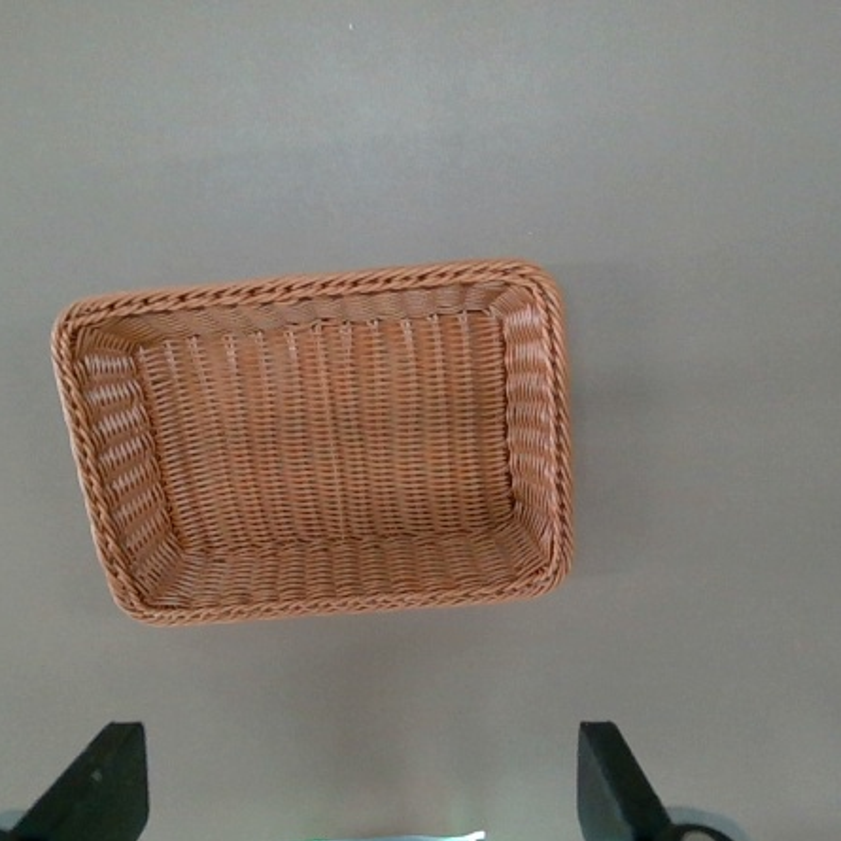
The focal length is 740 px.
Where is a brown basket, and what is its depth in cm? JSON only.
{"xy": [326, 443], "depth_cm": 56.4}
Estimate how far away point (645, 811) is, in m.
0.115
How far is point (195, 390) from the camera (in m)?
0.556
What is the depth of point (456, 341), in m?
0.542
